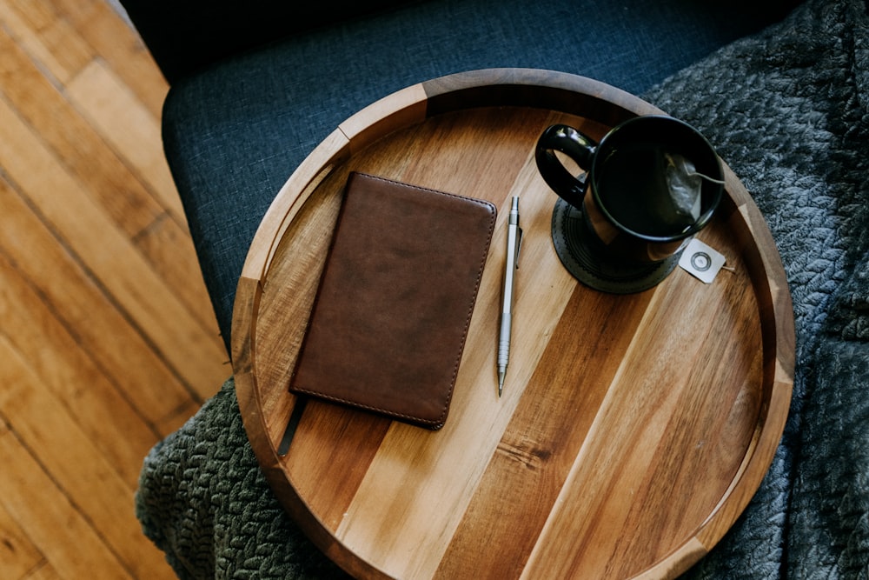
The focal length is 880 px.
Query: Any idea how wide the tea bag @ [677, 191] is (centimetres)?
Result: 3.9 centimetres
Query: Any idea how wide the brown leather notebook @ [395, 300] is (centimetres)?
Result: 10.7 centimetres
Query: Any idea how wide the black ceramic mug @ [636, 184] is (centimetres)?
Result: 9.4 centimetres
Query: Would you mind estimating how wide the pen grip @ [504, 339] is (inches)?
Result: 0.3 inches
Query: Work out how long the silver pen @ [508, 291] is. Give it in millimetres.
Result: 141 millimetres
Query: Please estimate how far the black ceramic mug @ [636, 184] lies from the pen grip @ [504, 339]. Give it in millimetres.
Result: 140 millimetres
